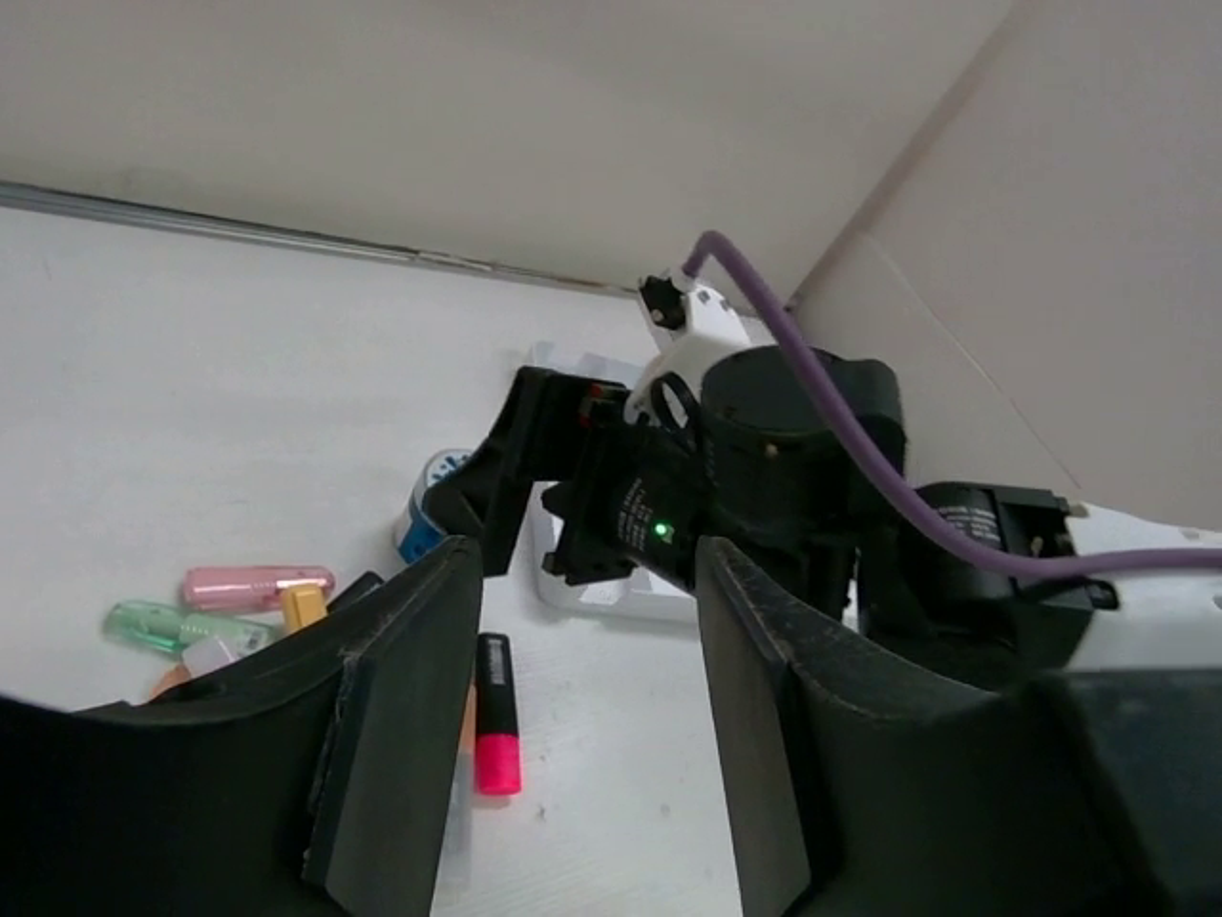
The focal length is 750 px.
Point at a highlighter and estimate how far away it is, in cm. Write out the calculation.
Pixel: (499, 749)
Edges: (498, 635), (498, 795)
Size in pixels = 795 − 635 = 160 px
Physical size ≈ 10.2 cm
Distance from the camera = focal length × physical size ÷ size in pixels = 750 × 10.2 ÷ 160 = 47.8 cm
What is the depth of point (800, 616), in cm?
9.9
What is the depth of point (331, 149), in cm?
64.3
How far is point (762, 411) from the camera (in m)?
0.251
